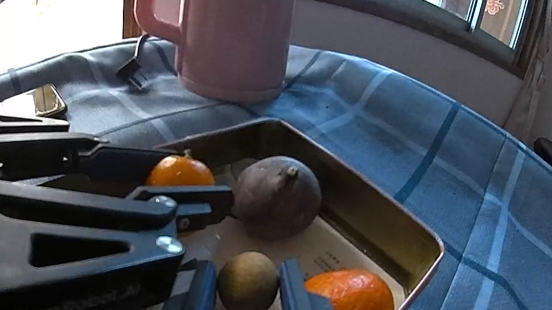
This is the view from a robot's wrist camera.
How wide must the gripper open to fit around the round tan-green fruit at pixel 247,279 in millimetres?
23
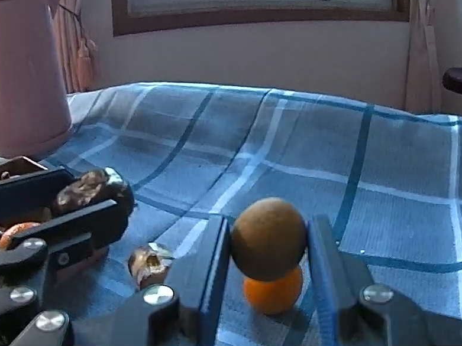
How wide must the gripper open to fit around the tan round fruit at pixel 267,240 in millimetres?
27
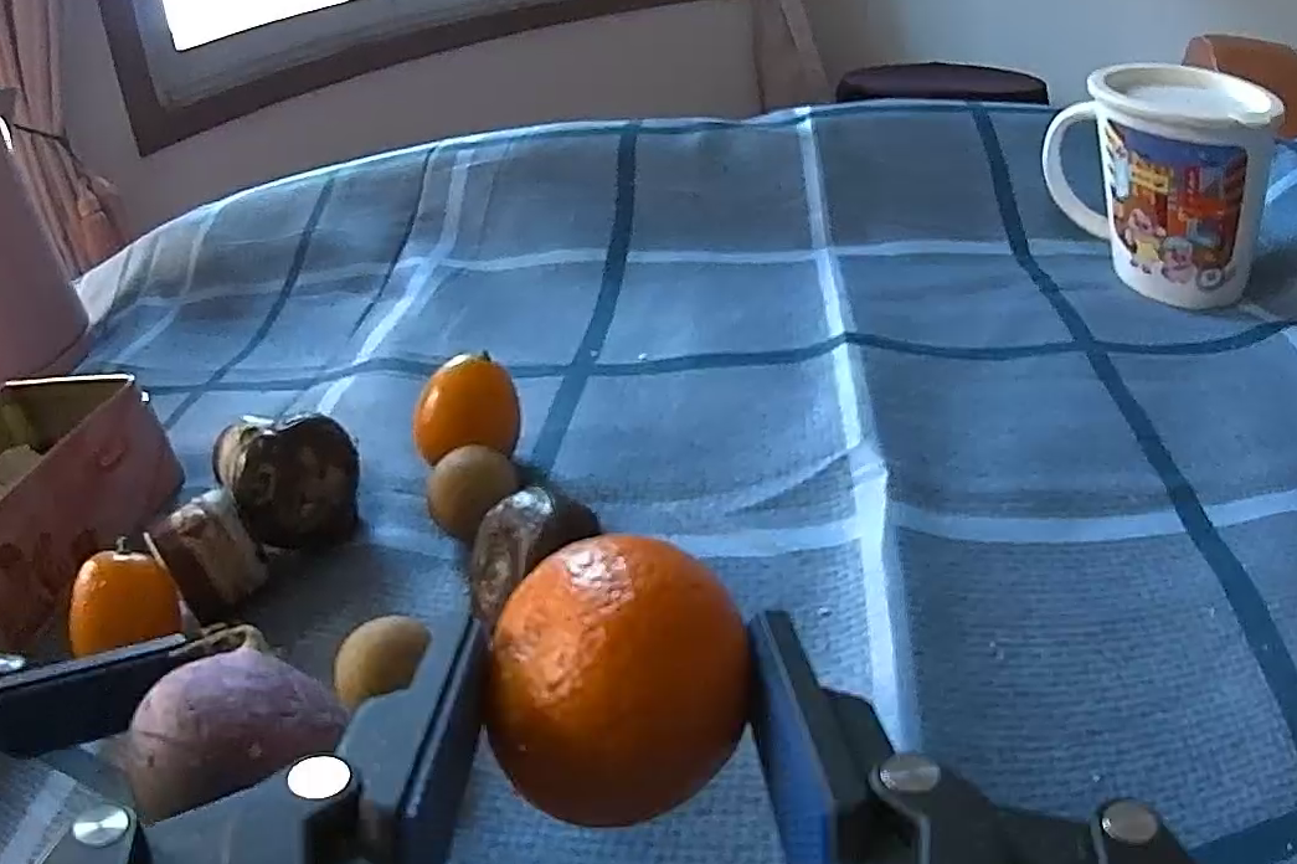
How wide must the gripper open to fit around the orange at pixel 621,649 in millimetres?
38
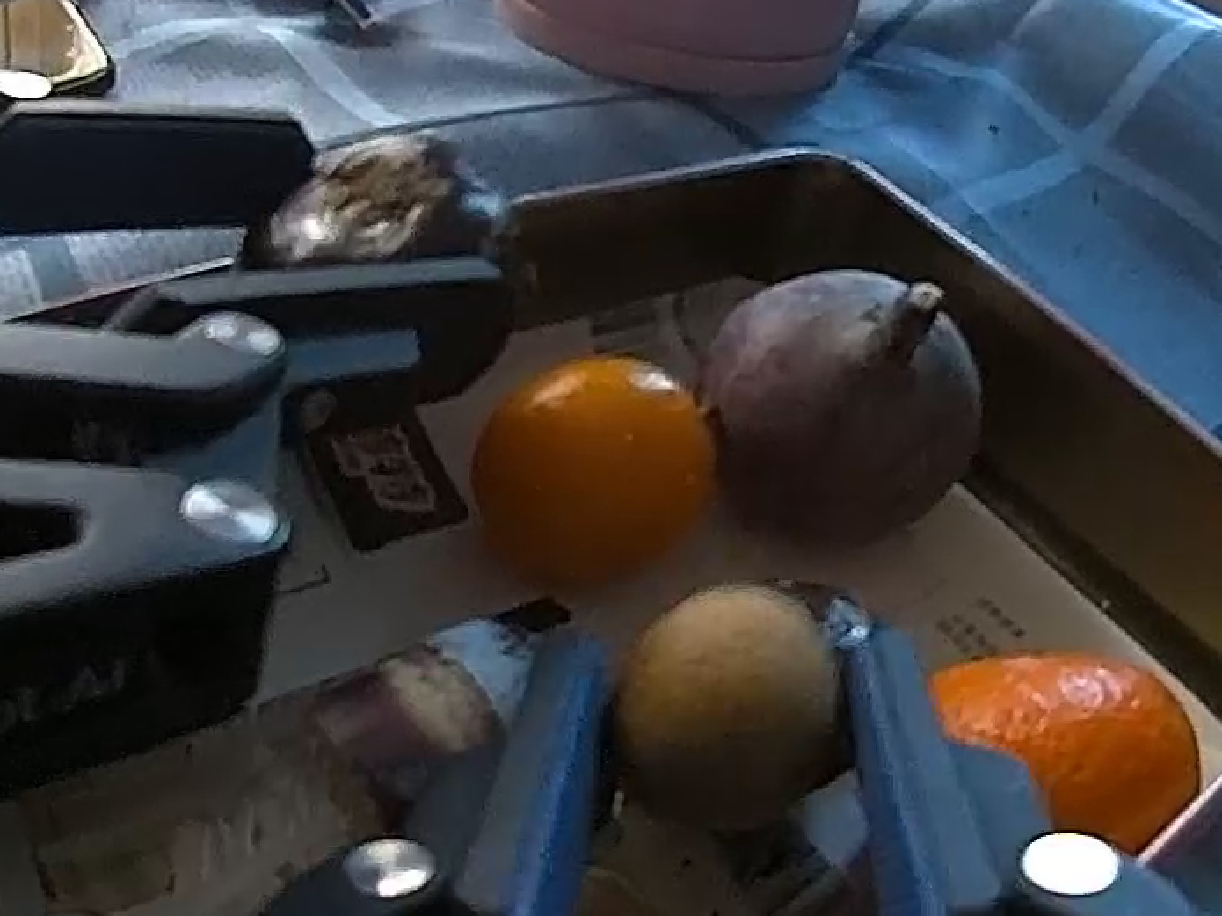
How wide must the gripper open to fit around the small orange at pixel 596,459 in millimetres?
40
